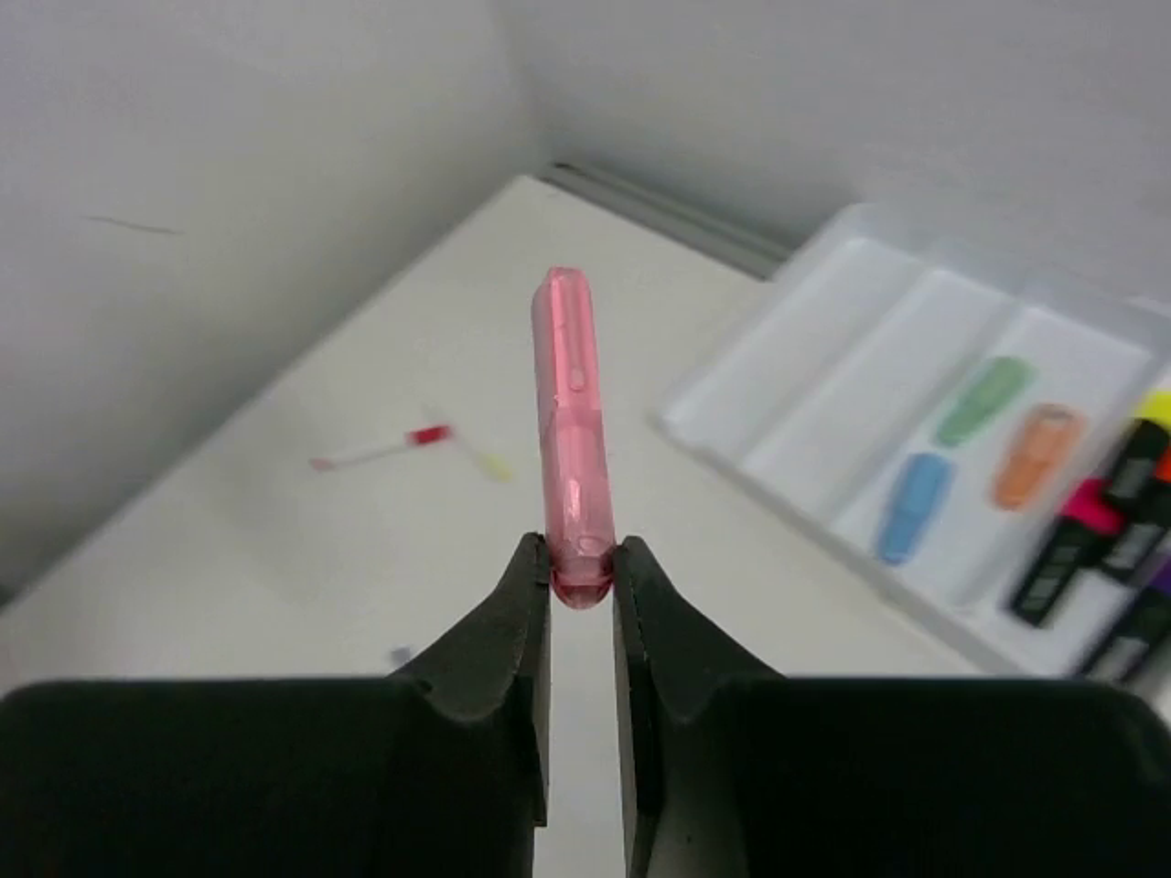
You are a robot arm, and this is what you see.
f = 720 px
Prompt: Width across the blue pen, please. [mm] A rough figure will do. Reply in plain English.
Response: 28 millimetres

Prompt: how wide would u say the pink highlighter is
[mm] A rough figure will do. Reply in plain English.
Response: Somewhere near 13 millimetres.

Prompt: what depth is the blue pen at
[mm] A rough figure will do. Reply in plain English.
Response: Somewhere near 480 millimetres.

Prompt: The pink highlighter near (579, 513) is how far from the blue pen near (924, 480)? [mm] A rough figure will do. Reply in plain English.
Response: About 410 millimetres, straight-line.

